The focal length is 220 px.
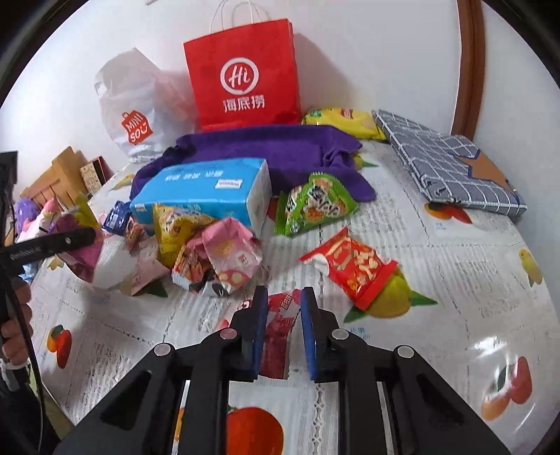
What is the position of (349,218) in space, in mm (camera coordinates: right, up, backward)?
(74, 22, -236)

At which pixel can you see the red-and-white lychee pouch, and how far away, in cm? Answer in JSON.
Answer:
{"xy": [278, 333], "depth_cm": 11.0}

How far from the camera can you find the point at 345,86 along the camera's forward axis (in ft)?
1.382

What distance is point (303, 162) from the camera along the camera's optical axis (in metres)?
0.325

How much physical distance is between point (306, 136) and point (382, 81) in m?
0.274

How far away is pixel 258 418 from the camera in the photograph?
10.5 cm

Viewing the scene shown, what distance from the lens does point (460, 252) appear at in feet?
0.595

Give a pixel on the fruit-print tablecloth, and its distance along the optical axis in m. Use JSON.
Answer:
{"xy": [455, 280], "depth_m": 0.160}

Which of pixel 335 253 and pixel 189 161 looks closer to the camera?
pixel 335 253

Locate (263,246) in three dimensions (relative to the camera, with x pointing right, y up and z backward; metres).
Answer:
(-0.022, -0.009, -0.218)

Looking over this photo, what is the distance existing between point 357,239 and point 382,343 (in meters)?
0.110

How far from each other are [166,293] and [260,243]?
0.357 ft

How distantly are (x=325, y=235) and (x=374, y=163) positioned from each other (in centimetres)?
18.8

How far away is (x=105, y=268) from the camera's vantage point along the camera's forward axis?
20.7 cm

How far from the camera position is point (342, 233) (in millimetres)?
191

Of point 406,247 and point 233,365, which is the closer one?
point 233,365

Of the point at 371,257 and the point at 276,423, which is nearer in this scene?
the point at 276,423

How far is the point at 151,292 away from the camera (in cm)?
18.0

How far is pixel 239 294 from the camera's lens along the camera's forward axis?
17.8 cm
